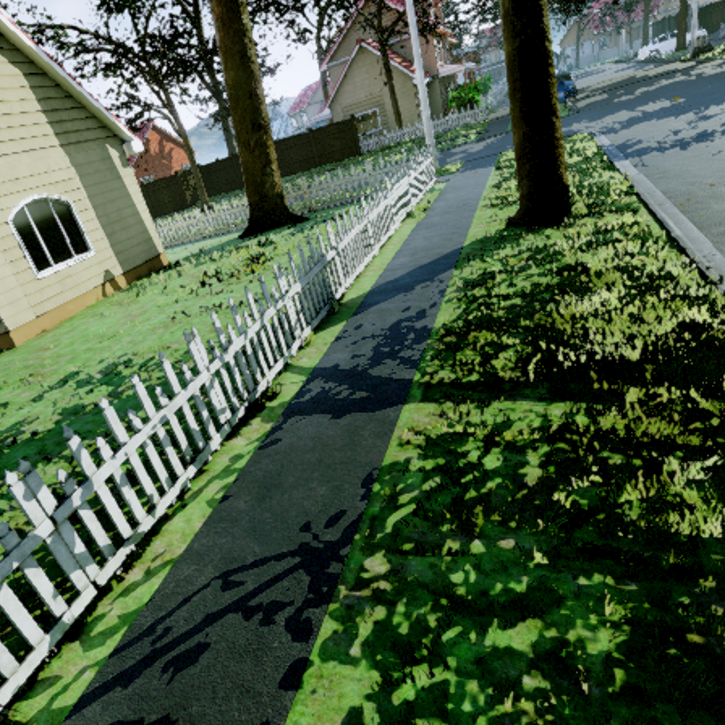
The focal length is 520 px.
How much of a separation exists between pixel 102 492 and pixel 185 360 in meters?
3.87

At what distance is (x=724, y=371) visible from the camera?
4.22m

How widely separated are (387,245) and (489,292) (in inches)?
164

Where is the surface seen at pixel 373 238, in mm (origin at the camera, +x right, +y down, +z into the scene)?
(145, -2297, 10071)

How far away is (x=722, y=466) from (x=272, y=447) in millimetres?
3244

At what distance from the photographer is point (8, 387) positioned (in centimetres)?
795

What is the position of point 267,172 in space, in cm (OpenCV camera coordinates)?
(-292, -567, 1590)

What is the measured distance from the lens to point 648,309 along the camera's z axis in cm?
551

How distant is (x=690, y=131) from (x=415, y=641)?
15.3m

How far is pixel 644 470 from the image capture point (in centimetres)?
334

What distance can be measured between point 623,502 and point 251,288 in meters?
7.95

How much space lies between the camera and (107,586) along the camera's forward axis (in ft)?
10.8

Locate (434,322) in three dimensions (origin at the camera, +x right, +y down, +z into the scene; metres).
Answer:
(0.83, -0.46, 6.41)

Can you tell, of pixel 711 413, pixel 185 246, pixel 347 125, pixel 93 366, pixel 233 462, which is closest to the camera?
pixel 711 413

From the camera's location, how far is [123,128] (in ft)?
46.1

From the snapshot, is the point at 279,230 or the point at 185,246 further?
the point at 185,246

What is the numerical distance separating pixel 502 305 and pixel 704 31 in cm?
5358

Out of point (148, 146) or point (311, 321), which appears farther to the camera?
point (148, 146)

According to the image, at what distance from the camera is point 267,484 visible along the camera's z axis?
4.07 m

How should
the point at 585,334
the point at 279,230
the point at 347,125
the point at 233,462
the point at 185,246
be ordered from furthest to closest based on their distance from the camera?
the point at 347,125, the point at 185,246, the point at 279,230, the point at 585,334, the point at 233,462

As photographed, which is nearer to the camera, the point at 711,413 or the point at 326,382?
the point at 711,413

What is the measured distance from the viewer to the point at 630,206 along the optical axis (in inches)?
367

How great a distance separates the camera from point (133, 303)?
11374 millimetres
